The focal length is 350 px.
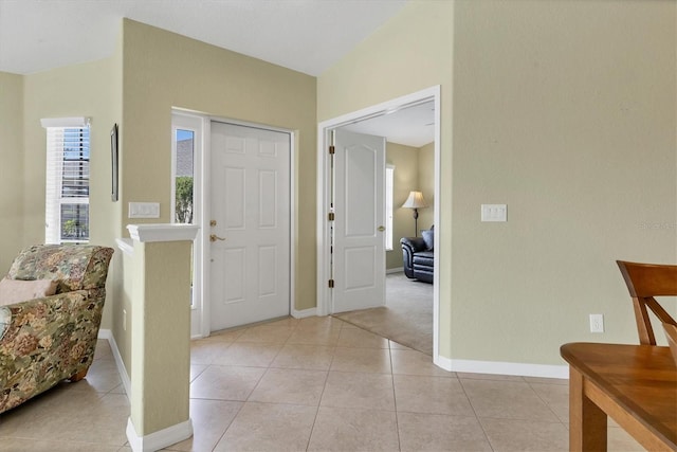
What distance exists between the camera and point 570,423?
3.38ft

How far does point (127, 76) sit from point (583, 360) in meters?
3.24

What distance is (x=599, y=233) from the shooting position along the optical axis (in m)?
2.33

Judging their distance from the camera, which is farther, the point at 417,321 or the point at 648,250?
the point at 417,321

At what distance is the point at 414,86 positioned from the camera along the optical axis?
2816 millimetres

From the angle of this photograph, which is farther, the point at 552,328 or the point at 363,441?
the point at 552,328

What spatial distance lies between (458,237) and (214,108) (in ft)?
7.77

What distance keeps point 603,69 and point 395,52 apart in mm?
1512

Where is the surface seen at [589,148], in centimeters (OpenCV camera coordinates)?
(168, -52, 233)

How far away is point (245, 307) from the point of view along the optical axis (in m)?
3.50

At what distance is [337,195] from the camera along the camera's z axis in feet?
12.8

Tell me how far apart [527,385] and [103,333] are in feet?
11.4

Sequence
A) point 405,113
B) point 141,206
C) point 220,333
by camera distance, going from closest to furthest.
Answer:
point 141,206 → point 220,333 → point 405,113

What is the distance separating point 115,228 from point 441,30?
117 inches

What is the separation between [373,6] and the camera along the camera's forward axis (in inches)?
113

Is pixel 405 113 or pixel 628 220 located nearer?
pixel 628 220

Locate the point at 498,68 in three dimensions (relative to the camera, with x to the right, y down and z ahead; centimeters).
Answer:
(112, -110, 244)

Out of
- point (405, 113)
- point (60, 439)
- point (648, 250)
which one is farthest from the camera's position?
point (405, 113)

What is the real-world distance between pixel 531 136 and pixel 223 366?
8.98ft

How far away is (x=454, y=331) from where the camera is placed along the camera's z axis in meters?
2.53

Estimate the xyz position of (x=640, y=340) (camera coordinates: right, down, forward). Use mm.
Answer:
(1088, 411, 1258)

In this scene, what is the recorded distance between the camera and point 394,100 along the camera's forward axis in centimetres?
299

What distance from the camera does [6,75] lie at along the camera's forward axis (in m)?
3.24
